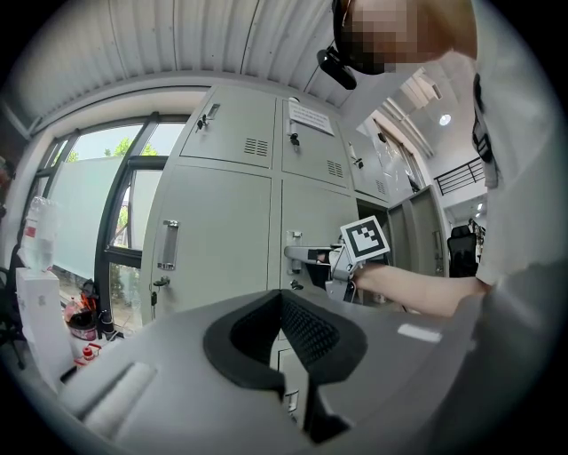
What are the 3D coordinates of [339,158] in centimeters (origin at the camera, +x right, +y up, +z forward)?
(23.1, 27.0, 48.4)

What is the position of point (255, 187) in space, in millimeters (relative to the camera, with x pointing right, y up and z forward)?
(-69, 96, 334)

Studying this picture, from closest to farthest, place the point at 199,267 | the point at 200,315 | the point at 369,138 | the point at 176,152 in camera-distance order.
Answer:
the point at 200,315 → the point at 199,267 → the point at 176,152 → the point at 369,138

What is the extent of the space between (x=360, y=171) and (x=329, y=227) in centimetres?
33.8

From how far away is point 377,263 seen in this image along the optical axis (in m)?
0.200

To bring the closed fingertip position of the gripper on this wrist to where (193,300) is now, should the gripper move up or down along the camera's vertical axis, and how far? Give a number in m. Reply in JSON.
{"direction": "down", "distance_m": 0.106}

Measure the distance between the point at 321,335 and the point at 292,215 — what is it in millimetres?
303

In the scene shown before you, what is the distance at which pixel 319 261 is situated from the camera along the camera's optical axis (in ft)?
0.772

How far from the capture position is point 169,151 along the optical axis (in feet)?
3.099

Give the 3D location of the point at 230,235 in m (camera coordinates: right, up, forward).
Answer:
(-0.116, -0.022, 0.288)

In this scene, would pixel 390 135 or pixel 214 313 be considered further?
pixel 390 135

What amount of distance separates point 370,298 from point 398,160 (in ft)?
3.431

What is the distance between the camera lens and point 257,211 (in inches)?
12.68

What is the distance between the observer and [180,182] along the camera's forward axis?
0.272 m

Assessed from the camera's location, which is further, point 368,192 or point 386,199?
point 386,199

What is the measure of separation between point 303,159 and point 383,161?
25.91 inches

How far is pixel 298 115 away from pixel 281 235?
20.43 inches

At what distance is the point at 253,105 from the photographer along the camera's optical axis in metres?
0.408

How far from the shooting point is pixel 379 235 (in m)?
0.188

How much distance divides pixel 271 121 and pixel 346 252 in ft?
1.617

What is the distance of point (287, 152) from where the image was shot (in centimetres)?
40.0

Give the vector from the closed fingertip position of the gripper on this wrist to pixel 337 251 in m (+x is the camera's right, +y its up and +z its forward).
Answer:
(0.086, 0.010, 0.106)

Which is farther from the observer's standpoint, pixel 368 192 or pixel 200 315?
pixel 368 192

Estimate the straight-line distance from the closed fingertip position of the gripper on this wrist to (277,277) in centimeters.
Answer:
20.4

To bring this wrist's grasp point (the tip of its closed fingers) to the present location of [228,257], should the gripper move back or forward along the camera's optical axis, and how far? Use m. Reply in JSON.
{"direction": "forward", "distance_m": 0.166}

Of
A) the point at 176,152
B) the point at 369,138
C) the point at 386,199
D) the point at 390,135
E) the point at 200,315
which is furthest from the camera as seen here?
the point at 390,135

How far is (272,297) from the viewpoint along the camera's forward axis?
95 millimetres
